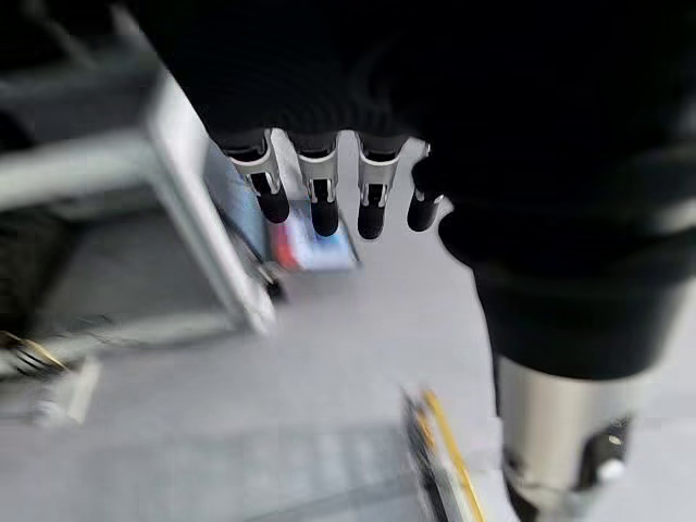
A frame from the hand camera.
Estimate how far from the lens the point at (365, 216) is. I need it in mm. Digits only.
186

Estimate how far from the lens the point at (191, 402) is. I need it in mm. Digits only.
703

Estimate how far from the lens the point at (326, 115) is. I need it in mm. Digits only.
61

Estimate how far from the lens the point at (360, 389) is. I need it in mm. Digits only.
711

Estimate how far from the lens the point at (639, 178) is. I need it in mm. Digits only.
42

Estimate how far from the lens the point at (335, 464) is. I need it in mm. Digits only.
610

